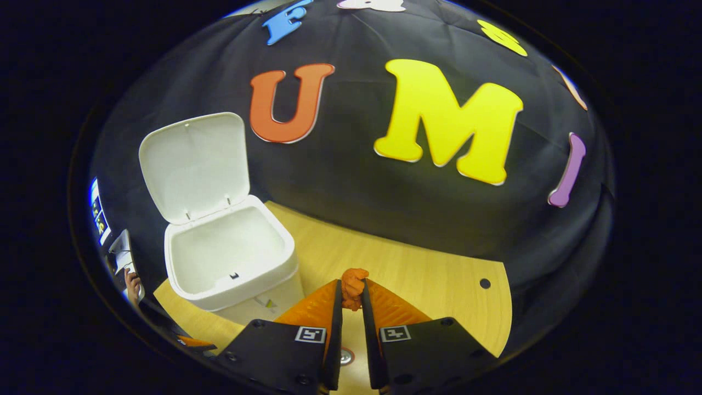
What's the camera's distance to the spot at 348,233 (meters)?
0.620m

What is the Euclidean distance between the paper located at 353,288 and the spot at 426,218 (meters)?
0.421m

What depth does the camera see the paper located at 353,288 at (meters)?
0.115m

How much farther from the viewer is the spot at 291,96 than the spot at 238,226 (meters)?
0.094m

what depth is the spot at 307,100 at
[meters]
0.384m

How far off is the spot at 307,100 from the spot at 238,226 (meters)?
0.391m

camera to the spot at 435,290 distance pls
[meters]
0.415m

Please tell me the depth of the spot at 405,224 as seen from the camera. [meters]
0.521m

